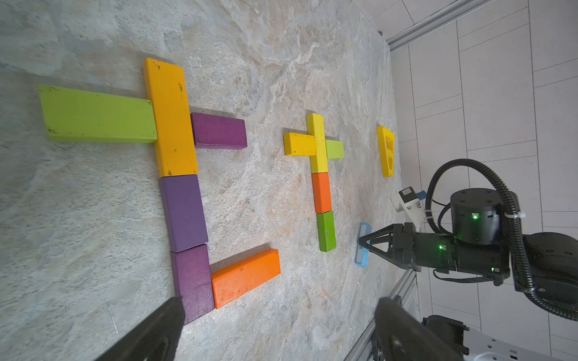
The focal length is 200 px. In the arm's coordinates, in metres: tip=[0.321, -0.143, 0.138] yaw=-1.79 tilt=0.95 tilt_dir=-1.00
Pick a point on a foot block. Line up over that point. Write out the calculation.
Foot block: at (245, 275)
Going straight down, the gripper lands at: (188, 266)
Gap right in the picture: about 0.059 m
Gap up in the picture: about -0.017 m
Picture right, in the arm's axes = (cos(yaw), sin(yaw)) = (cos(-1.79), sin(-1.79)) = (-0.217, -0.976)
Picture up, in the arm's axes = (-sin(yaw), cos(yaw)) = (0.976, -0.217)
Move = gap right * picture right + gap up * picture up = 0.059 * (-0.217, -0.976) + (-0.017) * (0.976, -0.217) = (-0.029, -0.054) m
Target = tip + move = (0.321, -0.143) + (-0.029, -0.054) = (0.292, -0.197) m
Distance to move = sqrt((-0.029)^2 + (-0.054)^2) = 0.061 m
Lined up to begin with (within 0.02 m)? 0.061 >= 0.02, so no
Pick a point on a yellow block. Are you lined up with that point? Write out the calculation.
Yellow block: at (163, 74)
Going straight down, the gripper lands at: (188, 266)
Gap right in the picture: about -0.033 m
Gap up in the picture: about 0.148 m
Picture right, in the arm's axes = (cos(yaw), sin(yaw)) = (cos(-1.79), sin(-1.79)) = (-0.217, -0.976)
Picture up, in the arm's axes = (-sin(yaw), cos(yaw)) = (0.976, -0.217)
Move = gap right * picture right + gap up * picture up = -0.033 * (-0.217, -0.976) + 0.148 * (0.976, -0.217) = (0.152, 0.000) m
Target = tip + move = (0.321, -0.143) + (0.152, 0.000) = (0.473, -0.143) m
Distance to move = sqrt(0.152^2 + 0.000^2) = 0.152 m
Lined up (within 0.02 m)? 0.152 >= 0.02, so no
